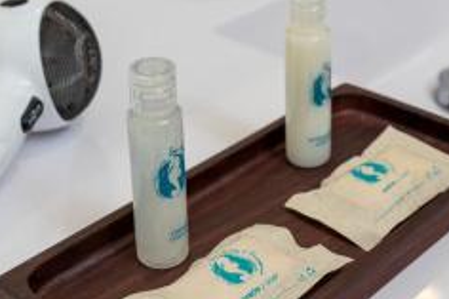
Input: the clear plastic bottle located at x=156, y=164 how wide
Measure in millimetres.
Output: 23 mm
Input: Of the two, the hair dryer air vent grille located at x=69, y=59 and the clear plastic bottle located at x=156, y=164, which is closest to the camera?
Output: The clear plastic bottle
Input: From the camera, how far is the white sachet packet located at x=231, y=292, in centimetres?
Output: 66.5 cm
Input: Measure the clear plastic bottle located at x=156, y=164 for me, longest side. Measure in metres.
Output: 0.092 m
